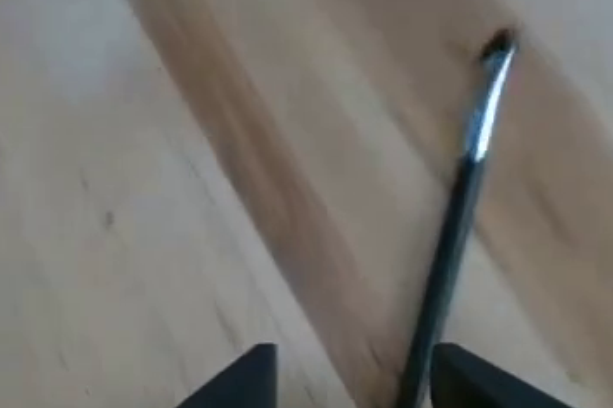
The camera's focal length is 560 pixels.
fingertip offset to the silvery ferrule at 487,108: right by 33 mm, up by 44 mm and forward by 47 mm
